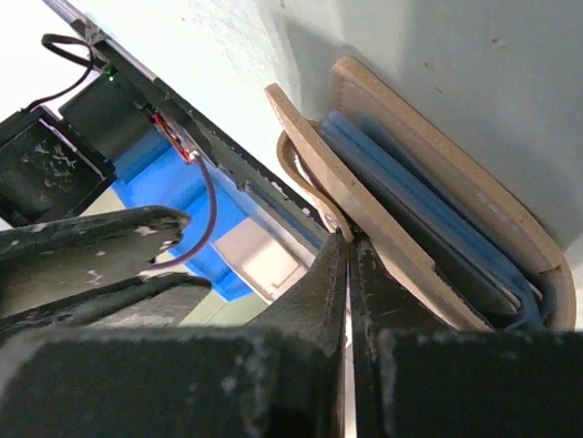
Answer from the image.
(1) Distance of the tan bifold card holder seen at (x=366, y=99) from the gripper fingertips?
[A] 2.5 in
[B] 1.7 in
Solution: A
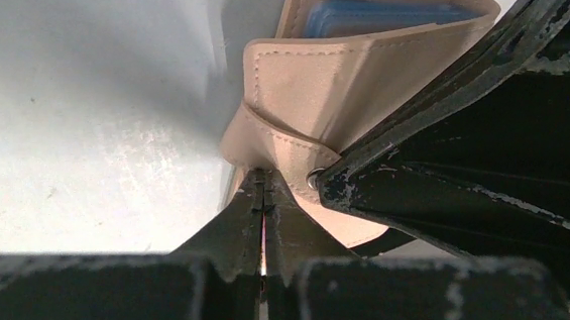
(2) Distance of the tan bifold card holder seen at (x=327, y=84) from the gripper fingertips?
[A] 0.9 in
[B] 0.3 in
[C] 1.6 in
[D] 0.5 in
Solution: C
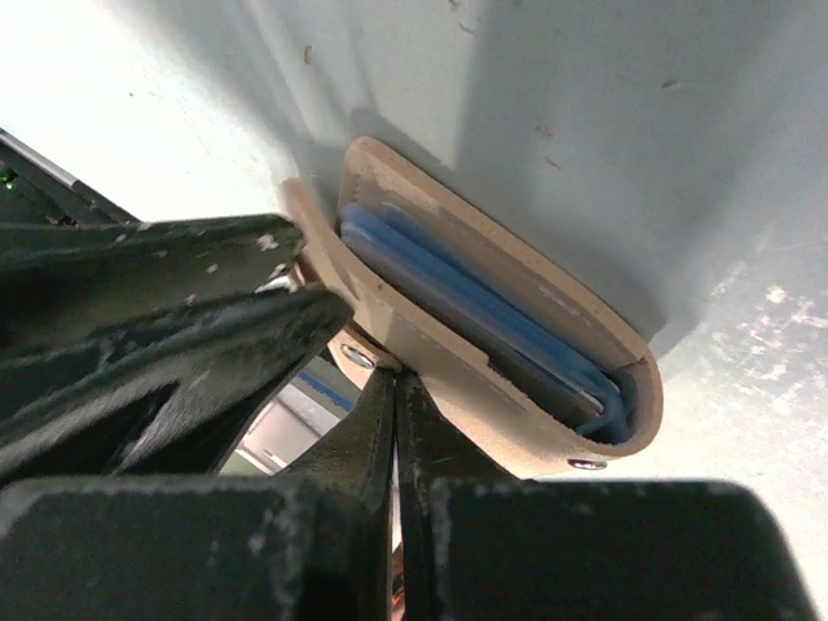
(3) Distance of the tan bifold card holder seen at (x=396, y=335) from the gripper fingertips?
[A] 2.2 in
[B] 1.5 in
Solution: B
